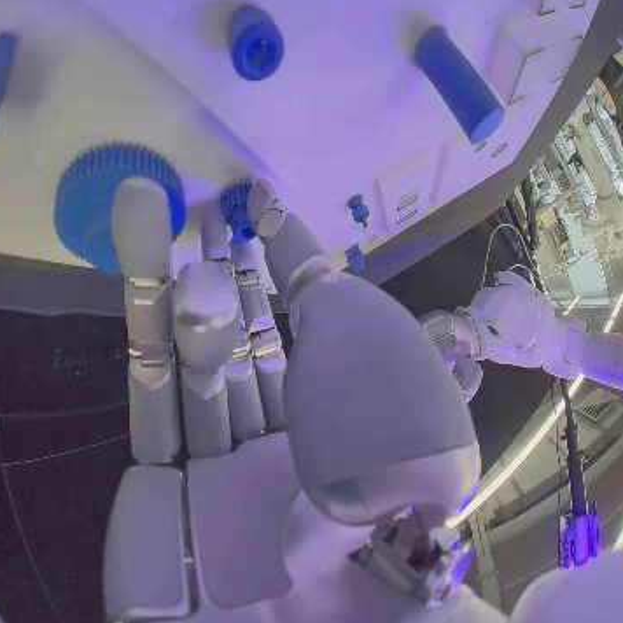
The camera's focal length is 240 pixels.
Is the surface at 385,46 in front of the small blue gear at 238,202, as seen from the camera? yep
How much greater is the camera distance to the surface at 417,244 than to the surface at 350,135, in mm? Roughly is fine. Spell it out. three hundred fifteen millimetres
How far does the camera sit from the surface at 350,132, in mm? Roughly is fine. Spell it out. one hundred nine millimetres
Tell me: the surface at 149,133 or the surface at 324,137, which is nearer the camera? the surface at 149,133
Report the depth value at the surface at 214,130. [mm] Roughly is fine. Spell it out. seventy-eight millimetres
